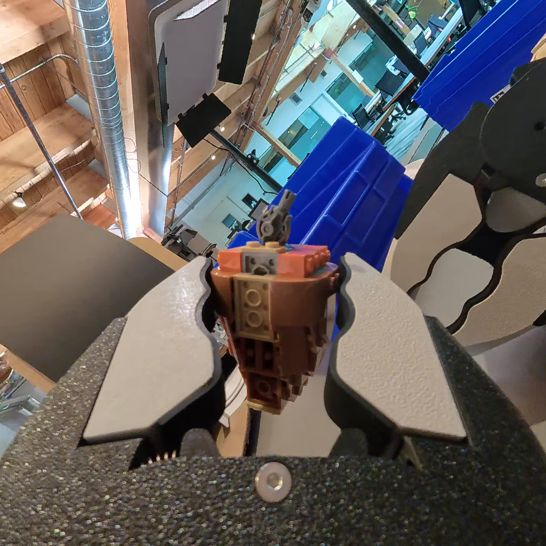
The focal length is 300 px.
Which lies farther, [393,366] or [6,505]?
[393,366]

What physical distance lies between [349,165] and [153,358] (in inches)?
15.17

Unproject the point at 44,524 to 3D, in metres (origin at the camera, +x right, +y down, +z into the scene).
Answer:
(-0.037, 0.041, 0.048)

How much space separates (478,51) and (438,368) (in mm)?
771

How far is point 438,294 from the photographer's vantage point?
27.8 cm

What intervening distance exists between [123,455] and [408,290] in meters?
0.150

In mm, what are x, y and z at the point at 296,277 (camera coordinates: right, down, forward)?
(8, 2, 104)

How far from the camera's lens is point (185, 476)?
0.050 meters

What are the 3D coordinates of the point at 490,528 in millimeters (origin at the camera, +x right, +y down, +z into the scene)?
(33, 39, 43)

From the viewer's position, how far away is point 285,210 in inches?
4.65

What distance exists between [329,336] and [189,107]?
0.870 m

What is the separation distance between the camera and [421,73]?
1.273 m

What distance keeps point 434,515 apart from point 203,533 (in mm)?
35

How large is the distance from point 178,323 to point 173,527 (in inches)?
2.05

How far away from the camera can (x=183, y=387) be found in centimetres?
6.9

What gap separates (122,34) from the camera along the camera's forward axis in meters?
2.610

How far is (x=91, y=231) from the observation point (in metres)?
0.689

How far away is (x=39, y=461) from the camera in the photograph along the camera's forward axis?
56mm

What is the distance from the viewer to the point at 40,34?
2237 mm
